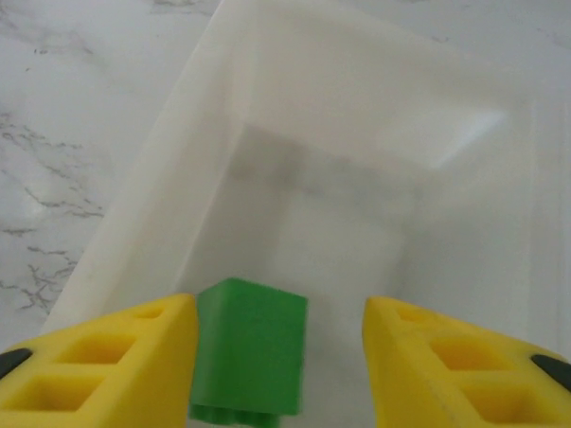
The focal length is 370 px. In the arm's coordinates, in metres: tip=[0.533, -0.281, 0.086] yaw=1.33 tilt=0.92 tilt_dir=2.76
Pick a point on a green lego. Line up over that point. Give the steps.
Green lego: at (250, 352)
Going straight down, the gripper lands at: (272, 318)
Gap right in the image ≈ -0.006 m
Gap up in the image ≈ -0.010 m
Image right, in the arm's axes = (cos(yaw), sin(yaw)) = (cos(1.33), sin(1.33)) = (0.238, 0.971)
Image up, in the arm's axes = (-sin(yaw), cos(yaw)) = (-0.971, 0.238)
Move = gap right × image right + gap up × image up = -0.006 × (0.238, 0.971) + (-0.010) × (-0.971, 0.238) = (0.008, -0.008) m
Target = tip + move = (0.533, -0.281) + (0.008, -0.008) = (0.541, -0.289) m
Length of the move = √(0.008² + (-0.008)²) = 0.011 m
Lined up before moving (within 0.02 m)? 0.011 < 0.02, so yes
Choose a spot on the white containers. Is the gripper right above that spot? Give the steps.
White containers: at (193, 144)
Going straight down, the gripper lands at: (272, 318)
Gap right in the image ≈ -0.027 m
Gap up in the image ≈ 0.046 m
Image right, in the arm's axes = (cos(yaw), sin(yaw)) = (cos(1.33), sin(1.33)) = (0.238, 0.971)
Image up, in the arm's axes = (-sin(yaw), cos(yaw)) = (-0.971, 0.238)
Move = gap right × image right + gap up × image up = -0.027 × (0.238, 0.971) + 0.046 × (-0.971, 0.238) = (-0.051, -0.015) m
Target = tip + move = (0.533, -0.281) + (-0.051, -0.015) = (0.482, -0.296) m
Length of the move = √((-0.051)² + (-0.015)²) = 0.053 m
Lined up (within 0.02 m)? 0.053 ≥ 0.02, so no
